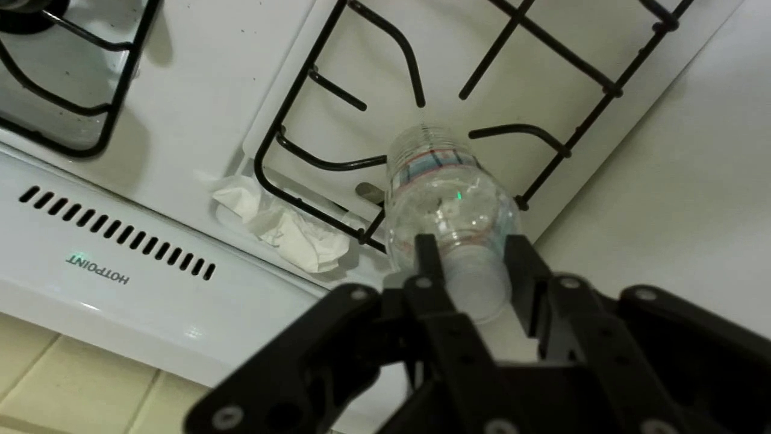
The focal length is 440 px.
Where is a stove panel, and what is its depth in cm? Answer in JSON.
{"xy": [141, 298], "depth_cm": 36.2}
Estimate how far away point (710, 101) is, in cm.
35.1
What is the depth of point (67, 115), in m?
0.38
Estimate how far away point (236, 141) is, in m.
0.39
